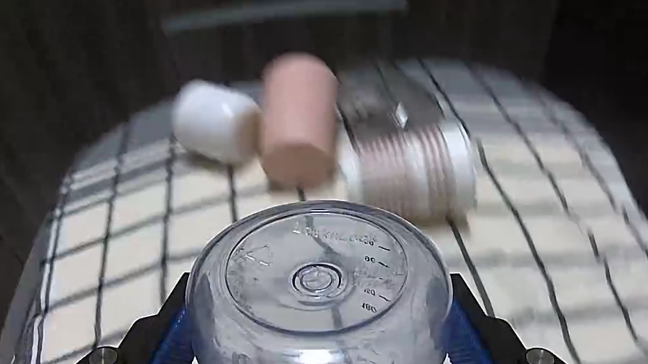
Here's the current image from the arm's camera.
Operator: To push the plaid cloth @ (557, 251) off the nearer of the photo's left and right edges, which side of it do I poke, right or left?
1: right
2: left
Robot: 2
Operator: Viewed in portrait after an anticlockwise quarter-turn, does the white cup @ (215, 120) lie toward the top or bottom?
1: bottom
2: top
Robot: 1
